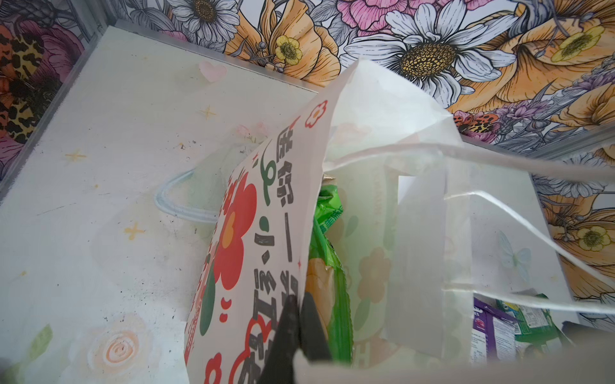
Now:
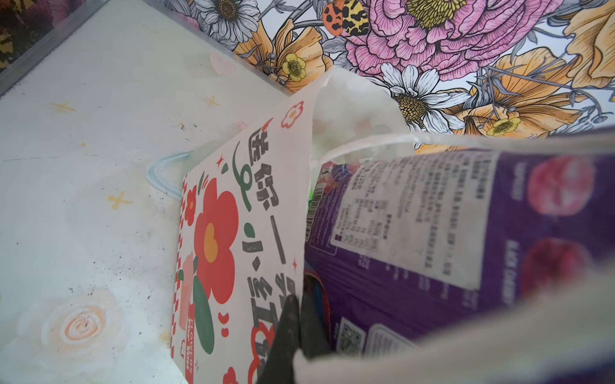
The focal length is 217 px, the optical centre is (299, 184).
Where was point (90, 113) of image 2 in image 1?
[98, 155]
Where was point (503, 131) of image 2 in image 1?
[577, 51]
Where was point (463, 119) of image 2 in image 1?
[512, 51]
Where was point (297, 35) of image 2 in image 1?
[281, 13]
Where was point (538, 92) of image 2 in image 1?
out of view
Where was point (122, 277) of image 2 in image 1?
[147, 302]
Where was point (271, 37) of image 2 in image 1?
[255, 25]
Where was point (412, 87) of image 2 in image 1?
[432, 31]
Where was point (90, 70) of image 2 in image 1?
[92, 115]
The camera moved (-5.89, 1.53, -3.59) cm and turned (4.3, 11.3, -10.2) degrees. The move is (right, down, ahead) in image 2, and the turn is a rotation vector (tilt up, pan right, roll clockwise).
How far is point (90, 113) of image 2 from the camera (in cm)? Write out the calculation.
In image 1: (98, 155)
Lens distortion: small
Corrected for the turn = (98, 155) rotated by (-4.3, -11.3, 10.2) degrees = (14, 119)
Disparity in x = 14 - 90 = -76 px
Pixels from centre = 14 - 299 = -285 px
Depth = (focal length * move right - pixels from centre * move ahead) / disparity = (217 * (-5.89) - (-285) * (-3.59)) / (-76) = (-1278.13 - 1023.15) / (-76) = -2301.28 / (-76) = 30.3 cm
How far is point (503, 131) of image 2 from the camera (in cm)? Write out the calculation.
In image 1: (577, 51)
Lens distortion: small, but non-square pixels can throw off triangulation
Depth by eye ~ 55.6 cm
